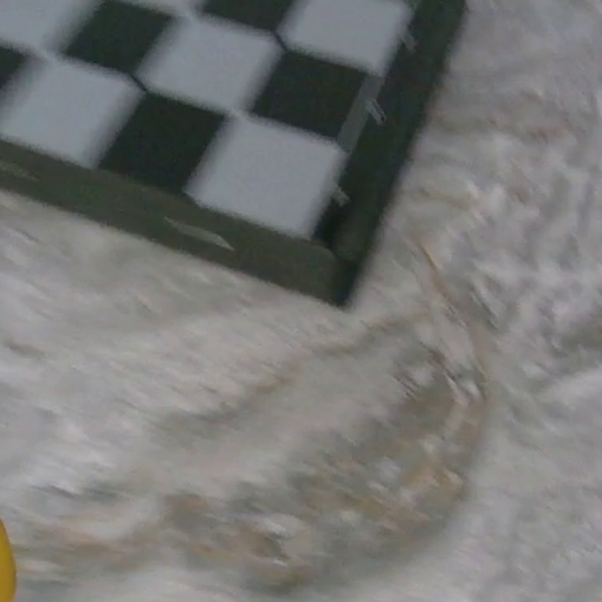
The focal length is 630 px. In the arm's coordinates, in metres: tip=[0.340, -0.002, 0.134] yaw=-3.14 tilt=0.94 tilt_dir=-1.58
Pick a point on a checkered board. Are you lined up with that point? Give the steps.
Checkered board: at (113, 63)
Going straight down, the gripper lands at: (313, 598)
Error right in the picture ≈ -0.073 m
Error up in the picture ≈ 0.180 m
Picture right, in the arm's axes = (cos(yaw), sin(yaw)) = (cos(-3.14), sin(-3.14)) = (-1.000, -0.002)
Picture up, in the arm's axes = (-sin(yaw), cos(yaw)) = (0.002, -1.000)
Move = error right × picture right + error up × picture up = -0.073 × (-1.000, -0.002) + 0.180 × (0.002, -1.000) = (0.073, -0.180) m
Target = tip + move = (0.340, -0.002) + (0.073, -0.180) = (0.413, -0.182) m
Length of the move = √(0.073² + (-0.180)²) = 0.194 m
Lined up (within 0.02 m)? 0.194 ≥ 0.02, so no
